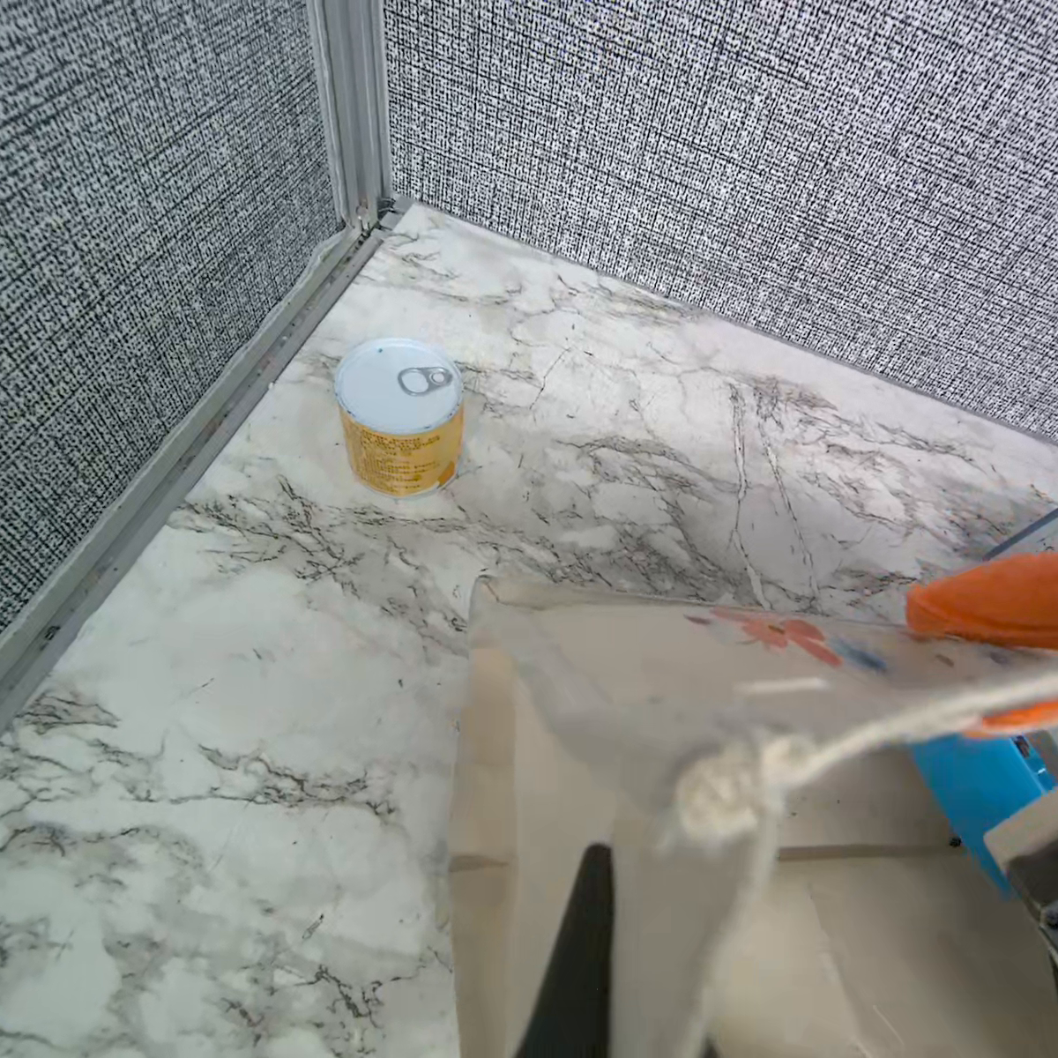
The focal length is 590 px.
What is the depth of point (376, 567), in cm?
35.9
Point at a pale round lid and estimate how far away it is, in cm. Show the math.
Position in the image: (395, 380)
Opposite edges: (335, 386), (462, 386)
Span in the image = 462 − 335 = 127 px
Actual span ≈ 7.4 cm
Distance = focal length × actual span ÷ span in the image = 590 × 7.4 ÷ 127 = 34.4 cm
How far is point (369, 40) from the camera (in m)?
0.491
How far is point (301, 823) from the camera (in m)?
0.285
